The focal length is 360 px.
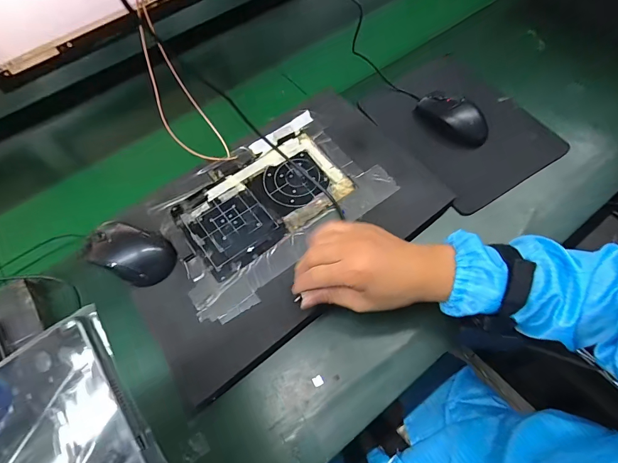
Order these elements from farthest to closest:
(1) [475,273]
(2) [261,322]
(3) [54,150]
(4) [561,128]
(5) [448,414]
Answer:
(3) [54,150]
(4) [561,128]
(5) [448,414]
(2) [261,322]
(1) [475,273]

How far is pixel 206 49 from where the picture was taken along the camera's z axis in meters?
0.741

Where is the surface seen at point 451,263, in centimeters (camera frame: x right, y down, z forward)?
(14.5, 3.2, 35.4)

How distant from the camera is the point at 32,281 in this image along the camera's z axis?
0.447m

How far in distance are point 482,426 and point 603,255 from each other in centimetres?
25.9

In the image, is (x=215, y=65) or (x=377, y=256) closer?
(x=377, y=256)

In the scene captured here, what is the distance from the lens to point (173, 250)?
17.41 inches

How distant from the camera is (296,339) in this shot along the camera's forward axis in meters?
0.404

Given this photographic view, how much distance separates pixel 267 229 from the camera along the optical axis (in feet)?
1.479

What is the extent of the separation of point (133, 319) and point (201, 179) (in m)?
0.195

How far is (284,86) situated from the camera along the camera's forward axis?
601mm

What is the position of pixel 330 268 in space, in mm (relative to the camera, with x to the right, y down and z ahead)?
(21, 36, 344)

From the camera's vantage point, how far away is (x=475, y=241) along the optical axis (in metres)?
0.345

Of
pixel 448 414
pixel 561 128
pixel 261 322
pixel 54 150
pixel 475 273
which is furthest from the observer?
pixel 54 150

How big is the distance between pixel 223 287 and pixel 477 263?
27.7 centimetres

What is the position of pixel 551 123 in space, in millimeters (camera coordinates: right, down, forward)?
(406, -181, 572)

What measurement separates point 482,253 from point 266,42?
0.642 m

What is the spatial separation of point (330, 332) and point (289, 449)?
12.2 cm

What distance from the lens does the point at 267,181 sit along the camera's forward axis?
1.579 feet

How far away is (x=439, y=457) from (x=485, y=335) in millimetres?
155

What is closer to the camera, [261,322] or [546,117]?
[261,322]

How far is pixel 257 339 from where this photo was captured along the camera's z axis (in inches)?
15.61

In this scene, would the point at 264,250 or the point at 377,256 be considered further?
the point at 264,250
